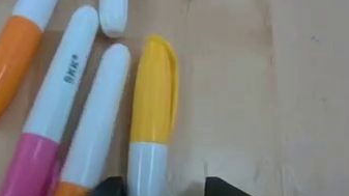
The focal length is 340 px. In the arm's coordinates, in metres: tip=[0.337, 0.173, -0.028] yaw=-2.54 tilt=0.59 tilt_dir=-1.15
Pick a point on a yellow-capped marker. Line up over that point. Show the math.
Yellow-capped marker: at (147, 165)
Going straight down, the gripper lands at: (162, 187)
Gap right in the image ≈ -0.009 m
Gap up in the image ≈ 0.005 m
Image right, in the arm's axes = (cos(yaw), sin(yaw)) = (cos(-2.54), sin(-2.54)) = (-0.824, -0.566)
Image up, in the arm's axes = (-sin(yaw), cos(yaw)) = (0.566, -0.824)
Move = gap right × image right + gap up × image up = -0.009 × (-0.824, -0.566) + 0.005 × (0.566, -0.824) = (0.010, 0.001) m
Target = tip + move = (0.337, 0.173) + (0.010, 0.001) = (0.347, 0.174) m
Length of the move = √(0.010² + 0.001²) = 0.010 m
Already lined up (within 0.02 m)? 0.010 < 0.02, so yes
